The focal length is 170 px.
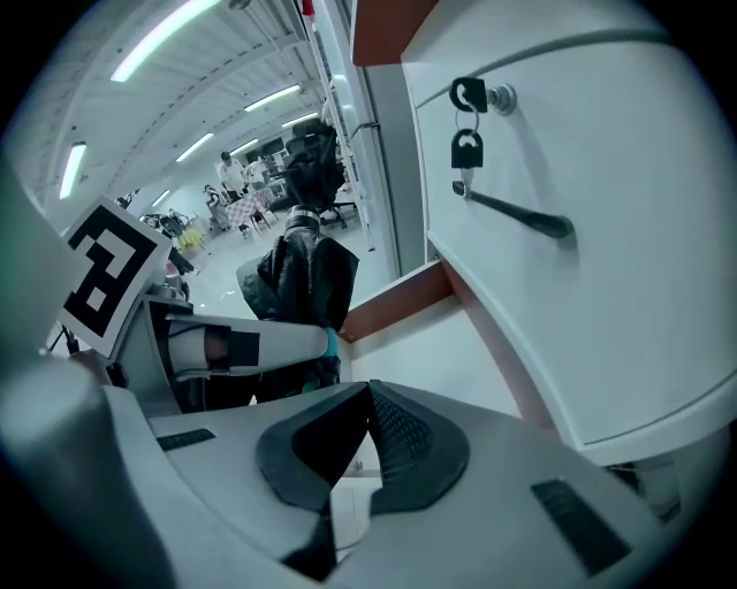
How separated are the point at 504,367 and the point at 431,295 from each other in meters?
0.18

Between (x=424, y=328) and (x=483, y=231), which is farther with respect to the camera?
(x=424, y=328)

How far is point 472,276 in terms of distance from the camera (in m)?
0.16

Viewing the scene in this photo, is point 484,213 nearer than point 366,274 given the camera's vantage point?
Yes

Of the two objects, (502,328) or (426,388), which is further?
(426,388)

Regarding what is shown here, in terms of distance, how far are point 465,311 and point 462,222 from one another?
18.7cm

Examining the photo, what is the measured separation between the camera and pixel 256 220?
8.755 feet

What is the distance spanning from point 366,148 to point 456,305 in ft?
1.52

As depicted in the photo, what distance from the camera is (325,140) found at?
111.6 centimetres

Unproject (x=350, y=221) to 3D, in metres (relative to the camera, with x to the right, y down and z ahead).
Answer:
(-0.190, -0.794, 1.756)

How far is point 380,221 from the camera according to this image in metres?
0.54

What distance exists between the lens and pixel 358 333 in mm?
391

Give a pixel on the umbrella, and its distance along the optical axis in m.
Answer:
(303,281), 0.137 m

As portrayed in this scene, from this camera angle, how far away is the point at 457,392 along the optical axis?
0.748ft

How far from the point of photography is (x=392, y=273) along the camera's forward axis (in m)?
0.69

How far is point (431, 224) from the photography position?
24.2 centimetres

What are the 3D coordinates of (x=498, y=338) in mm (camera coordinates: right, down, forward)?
(147, 48, 168)

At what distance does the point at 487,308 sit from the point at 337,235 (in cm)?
157.7
